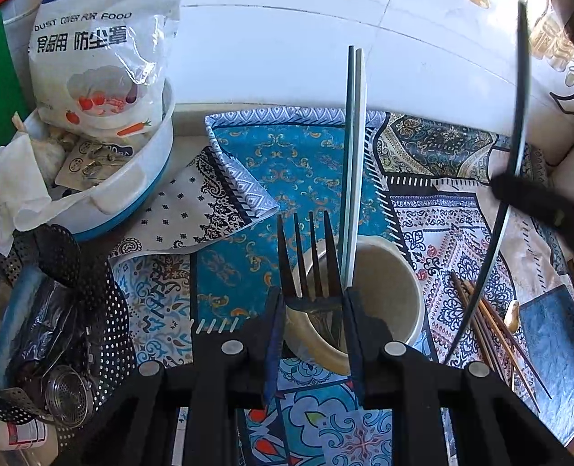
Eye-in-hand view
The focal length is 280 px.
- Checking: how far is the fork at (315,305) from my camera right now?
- 12.1 centimeters
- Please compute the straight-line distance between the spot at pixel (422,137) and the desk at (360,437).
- 39.2 centimeters
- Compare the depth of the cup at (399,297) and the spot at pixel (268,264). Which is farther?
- the spot at pixel (268,264)
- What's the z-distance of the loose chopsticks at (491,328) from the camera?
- 25.7 centimeters
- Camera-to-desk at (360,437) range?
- 19.3 centimeters
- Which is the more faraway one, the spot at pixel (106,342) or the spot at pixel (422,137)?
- the spot at pixel (422,137)
